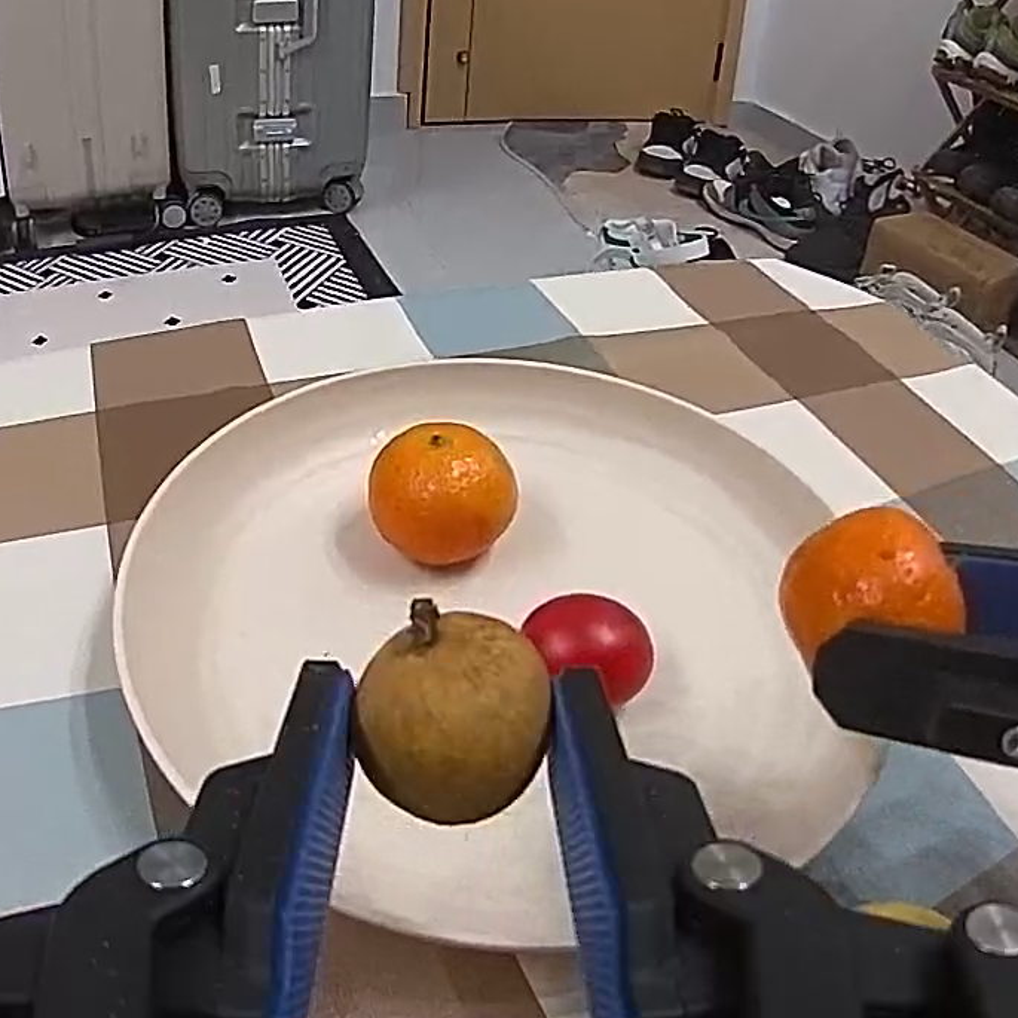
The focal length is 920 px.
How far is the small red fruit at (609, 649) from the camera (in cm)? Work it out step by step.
Physical size ≈ 3.2 cm
Edge pixels: (533, 613), (653, 671)
Size in the image = √((653 - 533)² + (671 - 613)²) = 133 px
Depth = focal length · physical size / size in the image = 920 · 3.2 / 133 = 22.1 cm
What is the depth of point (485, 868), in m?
0.182
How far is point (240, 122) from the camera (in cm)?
145.1
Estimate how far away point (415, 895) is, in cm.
17.1
